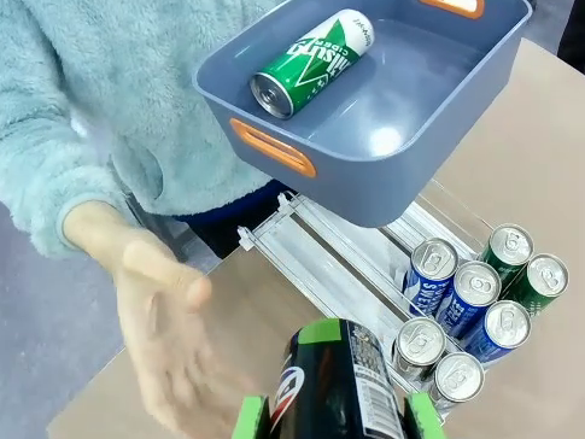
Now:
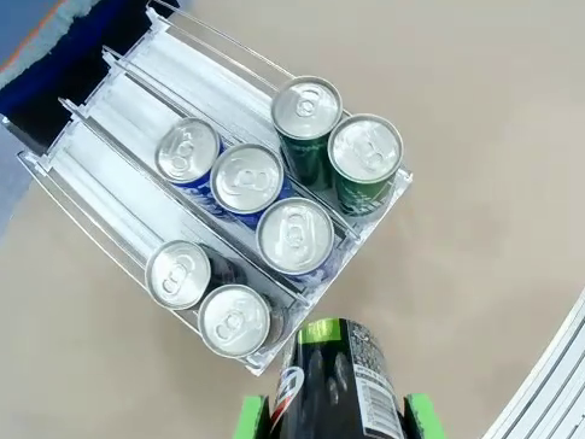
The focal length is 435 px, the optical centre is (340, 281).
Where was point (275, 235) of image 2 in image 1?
[495, 322]
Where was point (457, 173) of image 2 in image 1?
[572, 299]
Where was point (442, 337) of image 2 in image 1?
[558, 413]
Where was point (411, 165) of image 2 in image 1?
hidden
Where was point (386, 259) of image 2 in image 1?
[524, 356]
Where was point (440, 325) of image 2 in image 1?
[558, 404]
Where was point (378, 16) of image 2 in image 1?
[520, 177]
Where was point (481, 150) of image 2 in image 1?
out of view
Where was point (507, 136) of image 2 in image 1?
out of view
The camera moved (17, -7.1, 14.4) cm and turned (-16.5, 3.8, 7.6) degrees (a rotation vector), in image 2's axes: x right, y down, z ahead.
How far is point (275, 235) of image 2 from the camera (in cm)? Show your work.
Match in image 1: (495, 322)
Lens distortion: too large to triangulate
Depth ≈ 28.5 cm
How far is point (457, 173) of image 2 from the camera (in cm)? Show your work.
Match in image 1: (572, 299)
Lens distortion: too large to triangulate
Depth ≈ 43.1 cm
